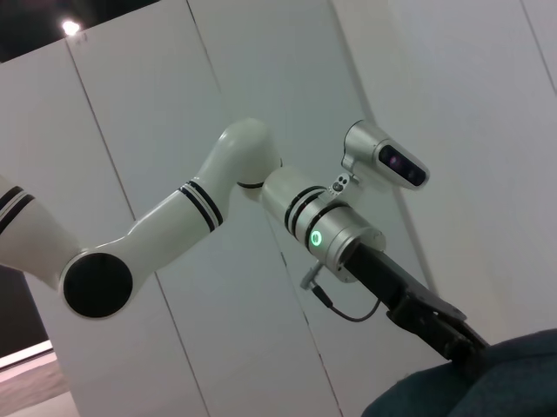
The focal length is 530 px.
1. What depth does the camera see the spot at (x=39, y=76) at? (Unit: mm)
It's 1485 mm away.
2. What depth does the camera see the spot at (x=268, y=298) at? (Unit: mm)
It's 1453 mm away.
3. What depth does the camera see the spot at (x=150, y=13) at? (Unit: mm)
It's 1459 mm away.
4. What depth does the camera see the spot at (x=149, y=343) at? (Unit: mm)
It's 1487 mm away.
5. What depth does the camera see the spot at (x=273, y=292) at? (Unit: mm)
It's 1451 mm away.
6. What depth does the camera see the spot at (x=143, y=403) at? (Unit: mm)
It's 1496 mm away.
